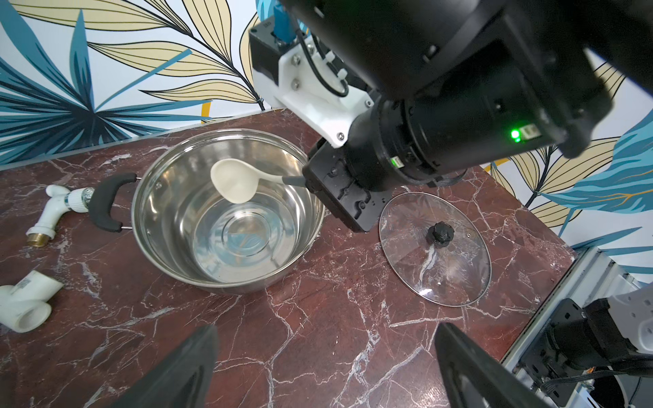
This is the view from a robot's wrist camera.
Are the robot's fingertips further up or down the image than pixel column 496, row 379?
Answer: In the image, the robot's fingertips appear further up.
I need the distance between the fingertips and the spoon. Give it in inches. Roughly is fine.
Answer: Distance is 13 inches.
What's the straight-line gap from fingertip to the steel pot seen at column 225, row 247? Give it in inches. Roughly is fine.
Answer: Around 14 inches to the steel pot.
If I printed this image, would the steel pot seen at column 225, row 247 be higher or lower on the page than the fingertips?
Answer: The steel pot seen at column 225, row 247 is higher in the image.
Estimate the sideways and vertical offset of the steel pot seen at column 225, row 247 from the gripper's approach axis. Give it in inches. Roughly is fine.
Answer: Shift 7 inches left and 6 inches down.
